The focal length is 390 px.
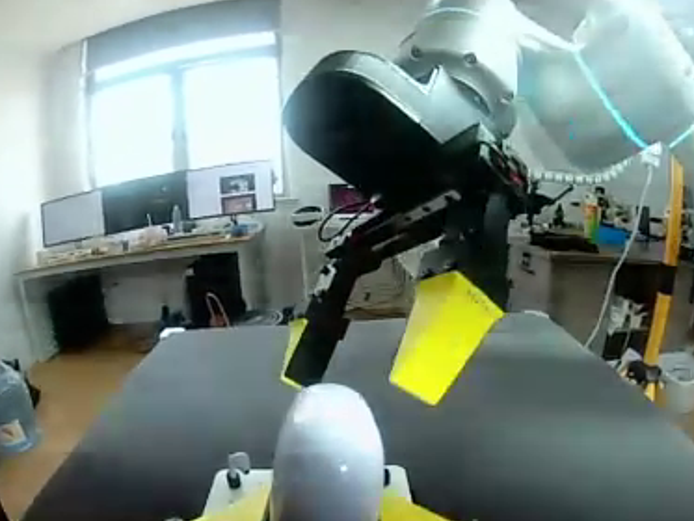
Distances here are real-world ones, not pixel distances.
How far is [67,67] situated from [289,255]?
8.240 feet

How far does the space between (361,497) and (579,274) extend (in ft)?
5.310

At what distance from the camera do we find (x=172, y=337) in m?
0.612

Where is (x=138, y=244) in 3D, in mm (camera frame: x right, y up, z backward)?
(-1191, 137, -2045)

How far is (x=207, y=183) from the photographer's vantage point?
2369mm

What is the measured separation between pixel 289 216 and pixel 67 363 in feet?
6.127

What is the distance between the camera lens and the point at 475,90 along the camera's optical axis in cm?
22.3

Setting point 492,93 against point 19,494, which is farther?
point 19,494

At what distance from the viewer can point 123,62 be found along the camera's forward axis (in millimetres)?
2484

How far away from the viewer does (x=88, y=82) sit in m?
2.474

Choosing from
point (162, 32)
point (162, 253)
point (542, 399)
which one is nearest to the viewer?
point (542, 399)

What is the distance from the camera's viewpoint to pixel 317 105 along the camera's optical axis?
183 millimetres

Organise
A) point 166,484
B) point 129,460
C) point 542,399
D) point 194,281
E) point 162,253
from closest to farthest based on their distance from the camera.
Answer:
point 166,484 → point 129,460 → point 542,399 → point 162,253 → point 194,281

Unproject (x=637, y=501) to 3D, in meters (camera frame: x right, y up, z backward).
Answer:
(0.253, -0.181, -0.214)

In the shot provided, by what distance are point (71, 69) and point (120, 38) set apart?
0.473 metres

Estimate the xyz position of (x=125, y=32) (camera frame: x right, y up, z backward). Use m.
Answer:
(-1.678, 1.964, -2.410)

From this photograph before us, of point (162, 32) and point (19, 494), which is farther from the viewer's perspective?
point (162, 32)

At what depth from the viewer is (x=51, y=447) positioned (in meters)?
1.278

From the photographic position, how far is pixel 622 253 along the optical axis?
4.839 ft

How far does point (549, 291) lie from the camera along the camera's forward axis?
139.8 centimetres

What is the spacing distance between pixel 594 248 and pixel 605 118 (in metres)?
1.505

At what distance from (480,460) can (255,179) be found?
7.638 ft

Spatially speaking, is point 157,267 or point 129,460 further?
point 157,267
